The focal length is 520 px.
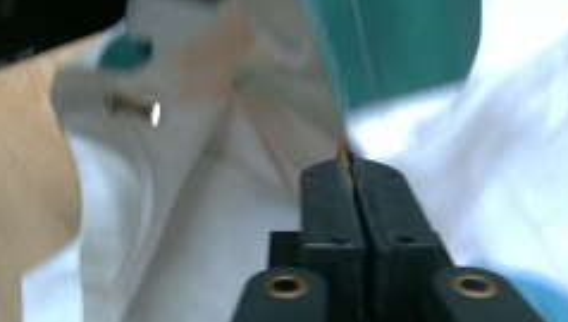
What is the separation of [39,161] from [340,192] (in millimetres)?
312

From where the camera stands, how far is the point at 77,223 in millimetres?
314

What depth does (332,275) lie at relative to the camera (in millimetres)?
77

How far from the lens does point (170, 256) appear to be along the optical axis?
0.274m

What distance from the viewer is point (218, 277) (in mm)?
280

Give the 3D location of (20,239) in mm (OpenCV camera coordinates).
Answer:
(-153, 46, 306)

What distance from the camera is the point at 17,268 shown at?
292 millimetres

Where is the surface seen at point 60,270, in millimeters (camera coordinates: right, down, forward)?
(-122, 60, 287)

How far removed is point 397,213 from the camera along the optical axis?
0.086 m

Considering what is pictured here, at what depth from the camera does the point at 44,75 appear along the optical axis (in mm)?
423

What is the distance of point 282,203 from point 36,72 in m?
0.260

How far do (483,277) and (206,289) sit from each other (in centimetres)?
22.7

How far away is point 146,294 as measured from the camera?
0.887 feet

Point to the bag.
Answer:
[538,122]

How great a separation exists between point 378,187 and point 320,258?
0.080 ft
